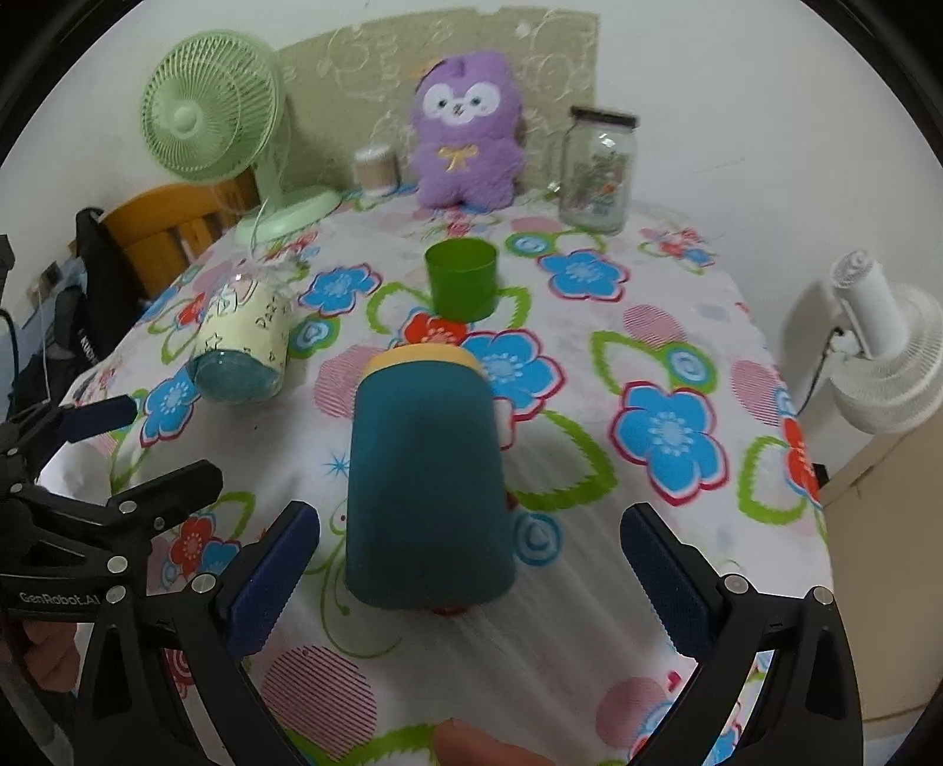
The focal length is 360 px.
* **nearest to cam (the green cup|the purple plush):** The green cup.
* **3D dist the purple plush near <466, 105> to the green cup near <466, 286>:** 276 millimetres.
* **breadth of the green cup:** 47 millimetres.
